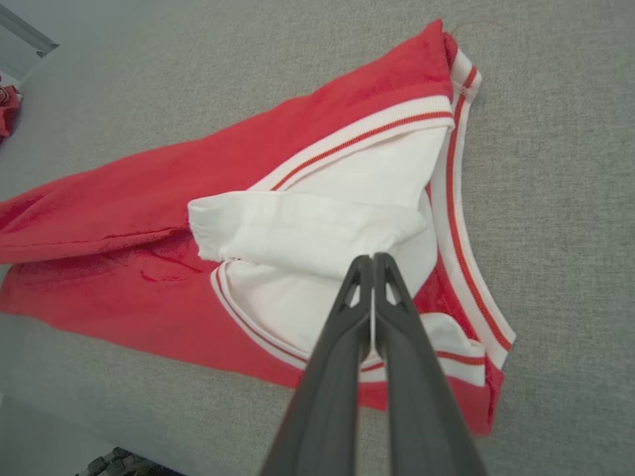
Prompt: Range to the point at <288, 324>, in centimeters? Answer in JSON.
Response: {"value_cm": 15.5}

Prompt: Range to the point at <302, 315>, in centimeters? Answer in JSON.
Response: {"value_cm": 15.2}

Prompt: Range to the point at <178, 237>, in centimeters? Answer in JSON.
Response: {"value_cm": 23.8}

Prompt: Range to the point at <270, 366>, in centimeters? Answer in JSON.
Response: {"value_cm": 18.9}

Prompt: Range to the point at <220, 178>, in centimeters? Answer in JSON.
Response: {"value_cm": 21.6}

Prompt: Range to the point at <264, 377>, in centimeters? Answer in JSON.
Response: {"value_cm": 19.4}

